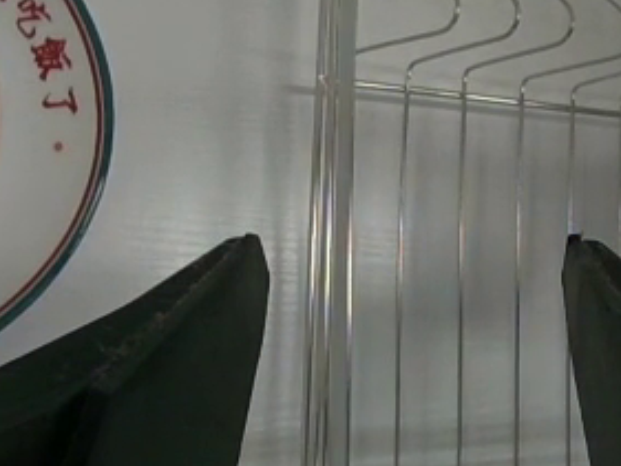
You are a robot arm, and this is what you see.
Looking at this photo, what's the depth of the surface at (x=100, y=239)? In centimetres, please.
Approx. 36.7 centimetres.
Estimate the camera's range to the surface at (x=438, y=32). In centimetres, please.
Approx. 41.6 centimetres.
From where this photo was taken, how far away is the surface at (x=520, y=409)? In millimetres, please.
Approx. 420 millimetres.
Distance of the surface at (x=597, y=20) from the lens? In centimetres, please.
Approx. 44.9 centimetres.
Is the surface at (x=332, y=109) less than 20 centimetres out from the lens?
No.
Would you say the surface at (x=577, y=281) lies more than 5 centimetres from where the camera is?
Yes.
